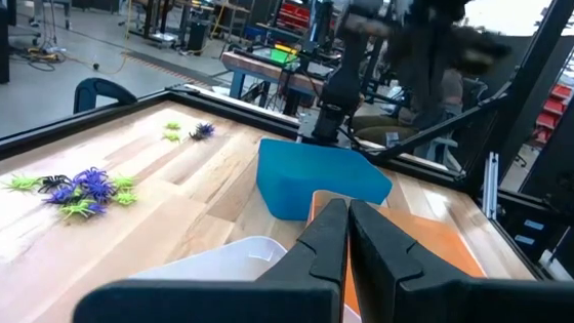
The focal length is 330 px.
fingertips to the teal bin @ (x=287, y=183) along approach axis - 29.3 cm.
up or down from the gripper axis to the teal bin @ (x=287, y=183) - Down.
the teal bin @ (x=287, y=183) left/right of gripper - Left.
